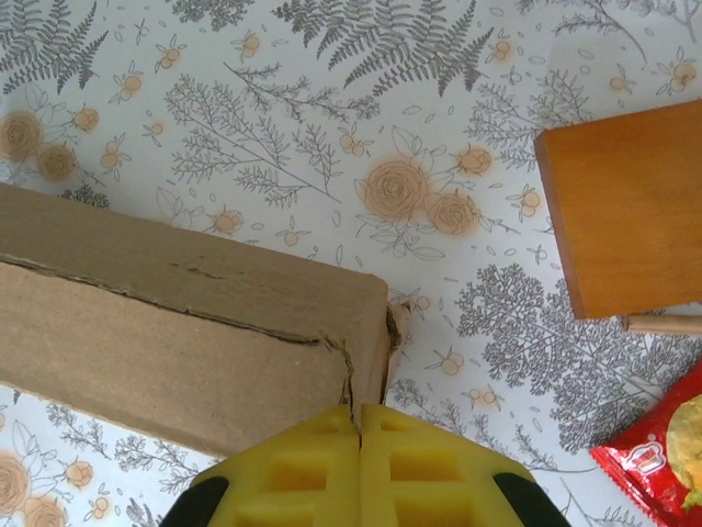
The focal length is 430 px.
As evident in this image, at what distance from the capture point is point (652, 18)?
0.28 metres

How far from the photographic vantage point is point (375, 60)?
302 millimetres

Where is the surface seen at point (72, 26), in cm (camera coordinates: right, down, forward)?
(-22.0, -18.4, 33.0)

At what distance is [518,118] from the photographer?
28.7 centimetres

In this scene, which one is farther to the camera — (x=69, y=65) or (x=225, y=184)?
(x=69, y=65)

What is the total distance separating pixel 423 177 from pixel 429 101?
0.05 metres

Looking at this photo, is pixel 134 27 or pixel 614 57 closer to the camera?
pixel 614 57

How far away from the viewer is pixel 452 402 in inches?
10.66

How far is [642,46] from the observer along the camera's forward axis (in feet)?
0.93

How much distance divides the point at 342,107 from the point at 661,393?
0.905ft

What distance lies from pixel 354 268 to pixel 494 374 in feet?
0.37

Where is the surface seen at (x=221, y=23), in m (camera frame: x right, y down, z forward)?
(-0.100, -0.179, 0.318)

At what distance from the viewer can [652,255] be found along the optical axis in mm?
252

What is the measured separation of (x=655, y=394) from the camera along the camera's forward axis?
25.9 centimetres

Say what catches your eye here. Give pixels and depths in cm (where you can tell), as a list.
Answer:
- red snack packet [664,462]: 24.1 cm
- box [166,331]
- reddish-brown wooden board [625,214]: 25.6 cm

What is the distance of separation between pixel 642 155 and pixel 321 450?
0.915 feet

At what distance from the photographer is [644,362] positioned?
26.2 cm

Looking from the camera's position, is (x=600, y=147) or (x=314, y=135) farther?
(x=314, y=135)
